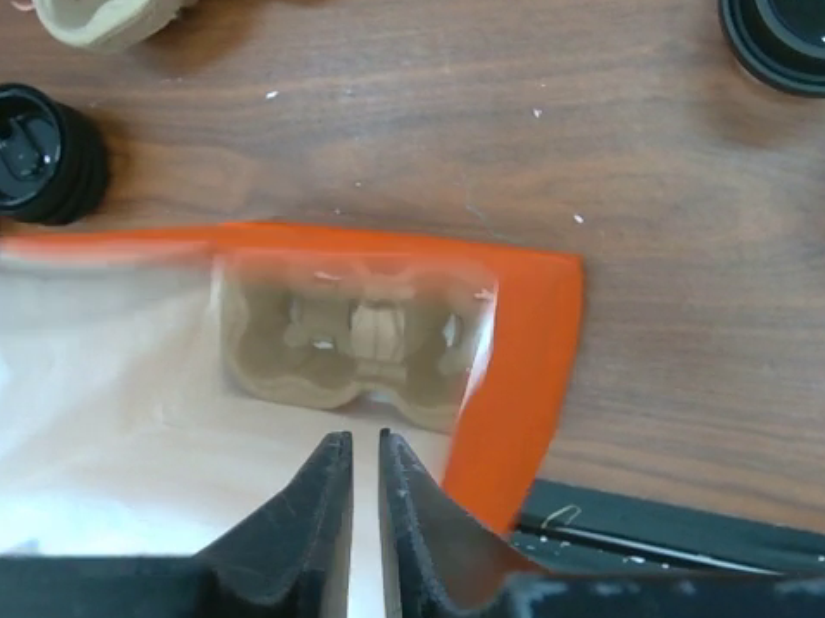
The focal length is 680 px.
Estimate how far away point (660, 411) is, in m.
0.396
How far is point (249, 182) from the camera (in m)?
0.466
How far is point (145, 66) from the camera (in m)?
0.479
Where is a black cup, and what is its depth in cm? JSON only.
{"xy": [28, 156], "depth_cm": 47.3}
